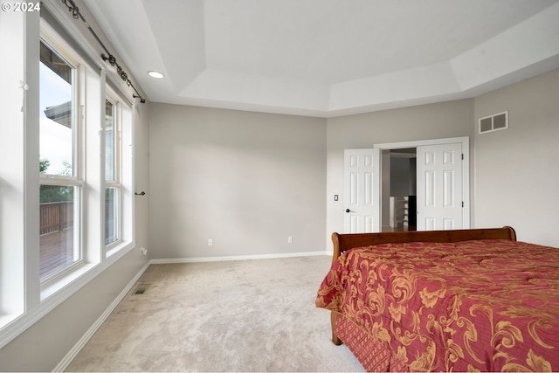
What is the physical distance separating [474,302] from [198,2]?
9.37 feet

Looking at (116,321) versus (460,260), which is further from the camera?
(116,321)

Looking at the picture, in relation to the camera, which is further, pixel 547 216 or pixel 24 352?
pixel 547 216

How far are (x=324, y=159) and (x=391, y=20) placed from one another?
2.37 m

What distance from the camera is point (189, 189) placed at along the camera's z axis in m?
3.90

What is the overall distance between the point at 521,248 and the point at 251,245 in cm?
335

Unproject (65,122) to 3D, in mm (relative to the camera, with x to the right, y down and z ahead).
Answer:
(-1684, -503, 1837)

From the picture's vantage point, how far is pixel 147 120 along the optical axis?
3.68 m

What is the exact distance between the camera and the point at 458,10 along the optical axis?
7.47 feet

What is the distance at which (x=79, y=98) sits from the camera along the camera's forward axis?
1.99 metres

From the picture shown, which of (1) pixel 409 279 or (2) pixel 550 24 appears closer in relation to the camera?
(1) pixel 409 279

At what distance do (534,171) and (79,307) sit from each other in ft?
16.1

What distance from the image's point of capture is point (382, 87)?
143 inches

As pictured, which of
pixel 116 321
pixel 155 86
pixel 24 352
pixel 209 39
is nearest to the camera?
pixel 24 352

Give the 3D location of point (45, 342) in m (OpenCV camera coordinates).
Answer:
(-1.39, 0.93, 1.39)

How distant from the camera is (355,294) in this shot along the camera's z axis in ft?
5.07

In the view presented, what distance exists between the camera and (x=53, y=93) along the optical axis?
1.67 m

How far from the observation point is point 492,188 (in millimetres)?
3330

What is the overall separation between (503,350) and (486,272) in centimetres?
62

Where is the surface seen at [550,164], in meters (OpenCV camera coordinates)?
(3.20, -0.26, 2.74)

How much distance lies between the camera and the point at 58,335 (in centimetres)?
150

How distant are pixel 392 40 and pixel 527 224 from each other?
2831 millimetres

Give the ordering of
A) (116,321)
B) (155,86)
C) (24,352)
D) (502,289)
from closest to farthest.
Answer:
(502,289), (24,352), (116,321), (155,86)
